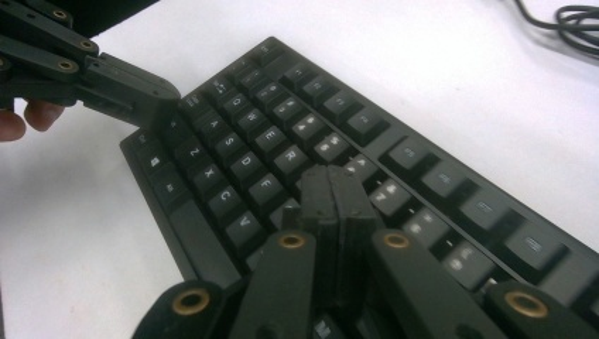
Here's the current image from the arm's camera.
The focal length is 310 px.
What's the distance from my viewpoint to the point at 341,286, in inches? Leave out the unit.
3.1
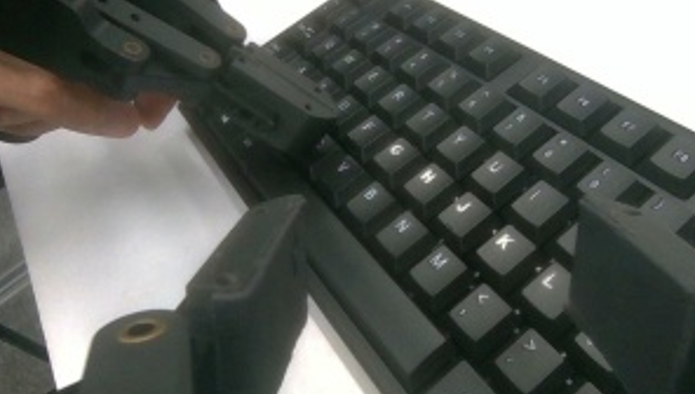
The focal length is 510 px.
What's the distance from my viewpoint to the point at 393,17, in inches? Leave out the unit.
9.6
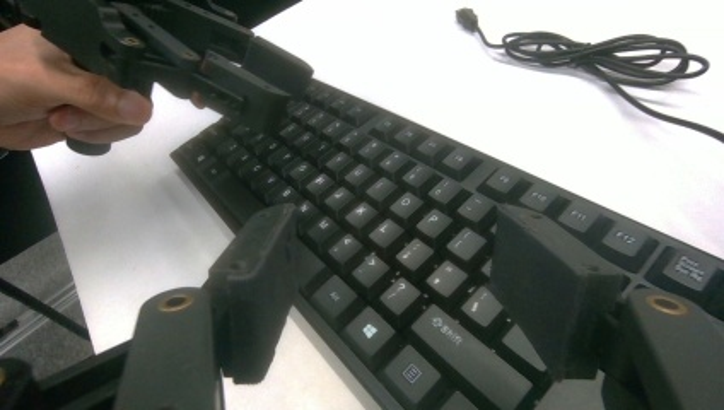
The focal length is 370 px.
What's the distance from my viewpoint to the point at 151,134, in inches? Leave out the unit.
13.6
